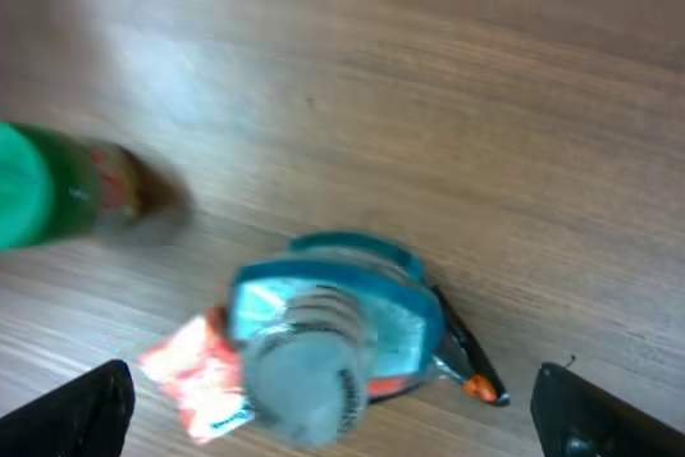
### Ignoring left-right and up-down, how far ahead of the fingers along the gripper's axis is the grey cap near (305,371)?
The grey cap near (305,371): 0.6 cm.

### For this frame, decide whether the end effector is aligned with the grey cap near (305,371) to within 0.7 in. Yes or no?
Yes.

